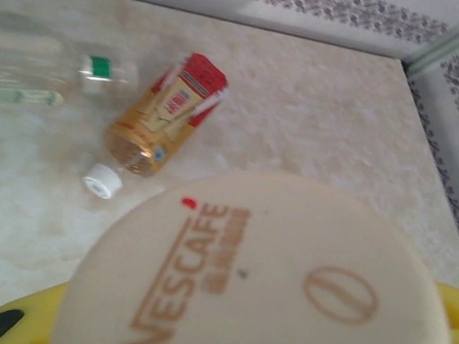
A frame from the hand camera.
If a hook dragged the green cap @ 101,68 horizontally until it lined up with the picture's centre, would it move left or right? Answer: Right
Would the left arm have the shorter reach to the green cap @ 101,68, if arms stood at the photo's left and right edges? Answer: Yes
